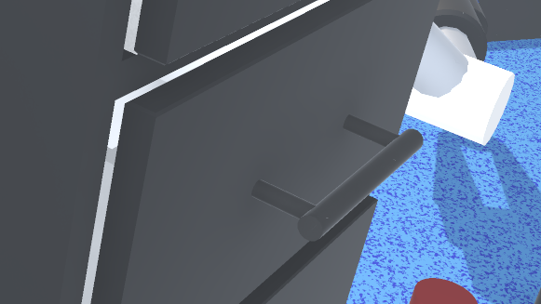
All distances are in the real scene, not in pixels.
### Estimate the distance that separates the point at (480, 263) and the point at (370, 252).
That's roughly 9.2 cm.

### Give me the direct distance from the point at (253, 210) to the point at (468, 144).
Somewhere around 65.2 cm.

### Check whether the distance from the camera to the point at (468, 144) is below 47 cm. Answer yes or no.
No

